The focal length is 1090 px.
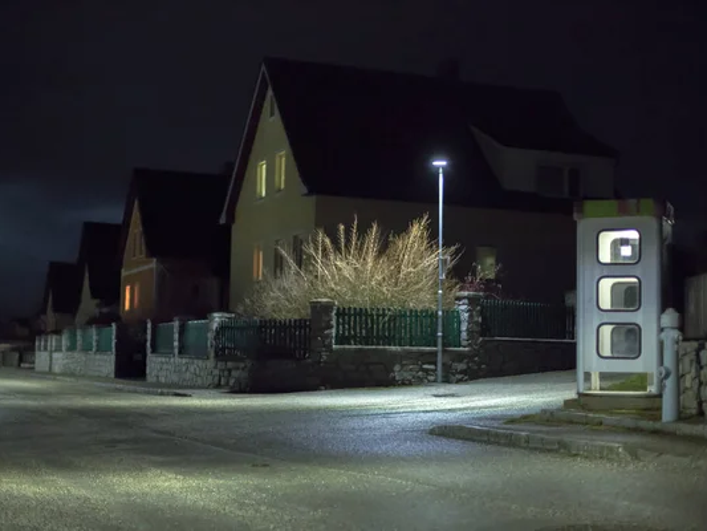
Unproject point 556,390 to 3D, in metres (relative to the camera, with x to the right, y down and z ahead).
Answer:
(4.09, 2.52, 21.89)

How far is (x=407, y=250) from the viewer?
104 ft

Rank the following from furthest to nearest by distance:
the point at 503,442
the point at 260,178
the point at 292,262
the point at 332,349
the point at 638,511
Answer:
the point at 260,178 > the point at 292,262 > the point at 332,349 > the point at 503,442 > the point at 638,511

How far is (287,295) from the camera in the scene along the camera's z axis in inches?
1272

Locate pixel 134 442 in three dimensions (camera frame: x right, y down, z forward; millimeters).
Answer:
(-3004, 2430, 14924)

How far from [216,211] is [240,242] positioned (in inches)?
297

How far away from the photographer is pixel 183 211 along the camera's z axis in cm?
5000

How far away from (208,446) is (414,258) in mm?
17628

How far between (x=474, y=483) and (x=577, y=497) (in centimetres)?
121

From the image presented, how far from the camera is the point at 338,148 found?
37563 millimetres

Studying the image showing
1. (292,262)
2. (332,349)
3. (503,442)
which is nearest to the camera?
(503,442)

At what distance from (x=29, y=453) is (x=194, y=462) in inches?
94.7

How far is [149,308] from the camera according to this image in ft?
161

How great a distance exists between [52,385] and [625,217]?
78.7ft

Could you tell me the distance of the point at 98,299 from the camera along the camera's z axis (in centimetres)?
6401

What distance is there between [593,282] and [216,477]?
22.9 ft

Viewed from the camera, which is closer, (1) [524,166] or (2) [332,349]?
(2) [332,349]

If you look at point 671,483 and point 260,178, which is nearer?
point 671,483

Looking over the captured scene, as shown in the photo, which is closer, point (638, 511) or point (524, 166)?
point (638, 511)

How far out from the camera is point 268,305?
3260cm

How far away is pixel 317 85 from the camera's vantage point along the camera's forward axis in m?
40.0

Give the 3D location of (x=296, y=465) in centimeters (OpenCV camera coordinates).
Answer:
(-64, 224, 1217)

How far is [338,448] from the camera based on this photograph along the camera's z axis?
548 inches
